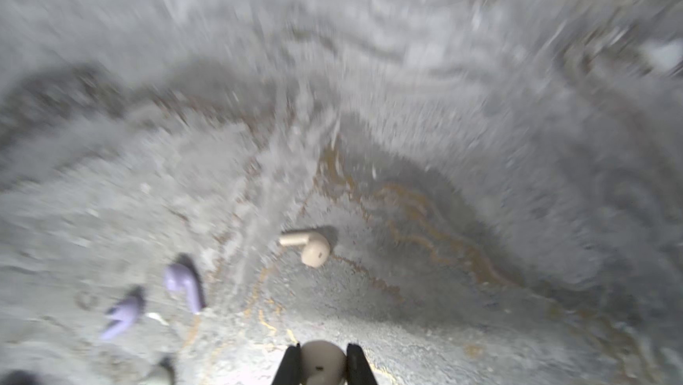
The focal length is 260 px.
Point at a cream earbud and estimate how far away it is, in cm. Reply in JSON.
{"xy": [314, 255], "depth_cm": 14.9}
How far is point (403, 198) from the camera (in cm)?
15.6
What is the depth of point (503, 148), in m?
0.153
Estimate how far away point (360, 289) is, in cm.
15.4
